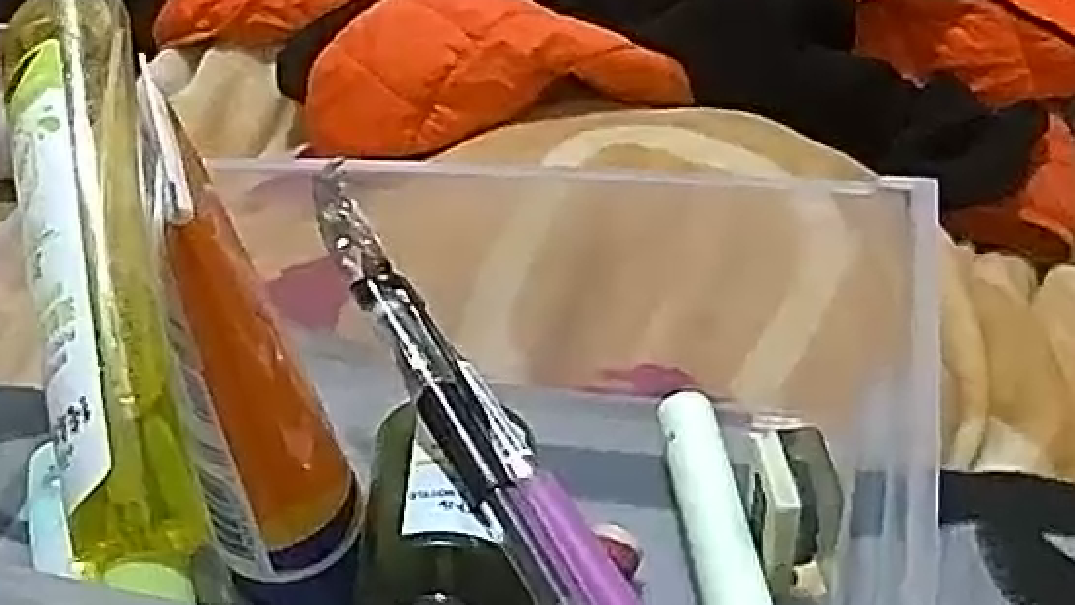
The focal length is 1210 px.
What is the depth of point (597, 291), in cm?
32.4
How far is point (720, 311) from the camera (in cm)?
31.3
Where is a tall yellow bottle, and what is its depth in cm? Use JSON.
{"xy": [94, 270], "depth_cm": 30.0}
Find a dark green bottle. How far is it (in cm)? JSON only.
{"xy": [445, 543], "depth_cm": 26.0}
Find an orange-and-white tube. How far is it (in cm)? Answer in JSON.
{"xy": [250, 406], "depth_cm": 24.3}
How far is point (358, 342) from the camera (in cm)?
36.4
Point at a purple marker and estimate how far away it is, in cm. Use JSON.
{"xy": [621, 602], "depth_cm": 24.8}
